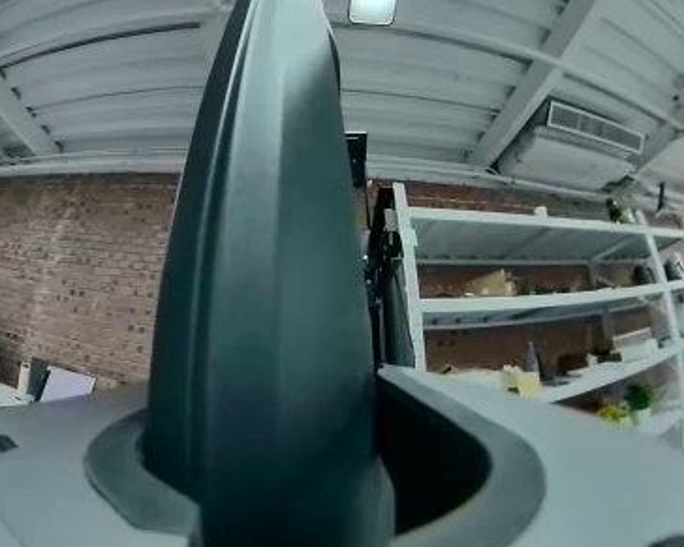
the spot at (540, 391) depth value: 1.070 meters
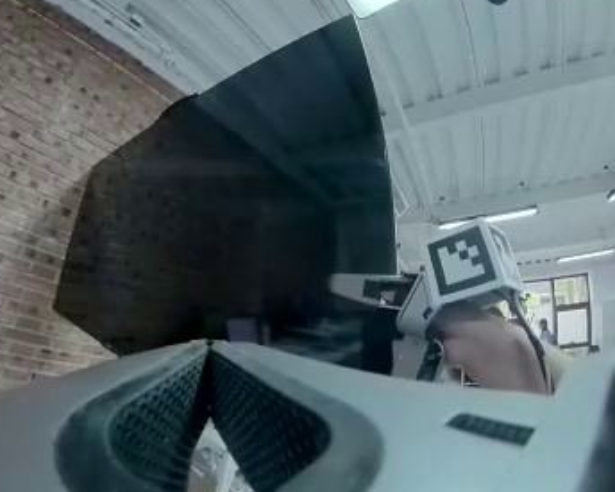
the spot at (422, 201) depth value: 3.584 meters
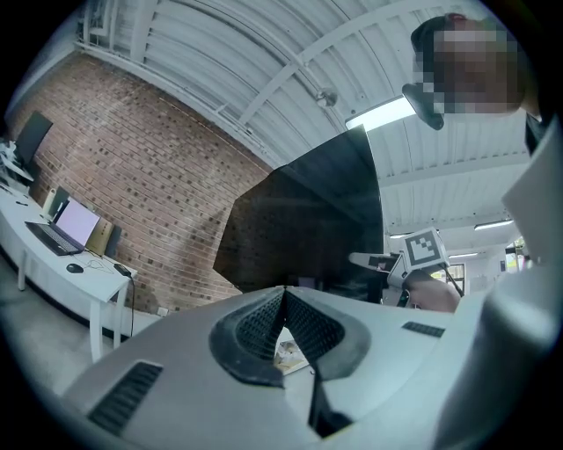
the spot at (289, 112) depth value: 1.354 meters
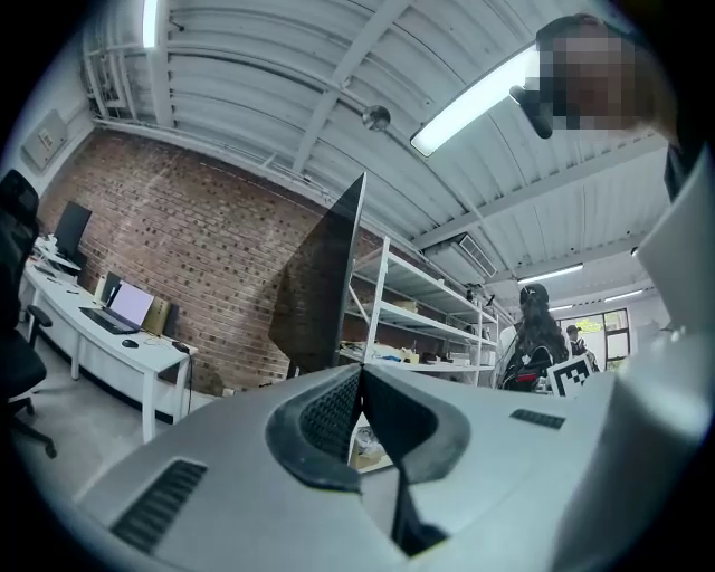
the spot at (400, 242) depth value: 2.293 meters
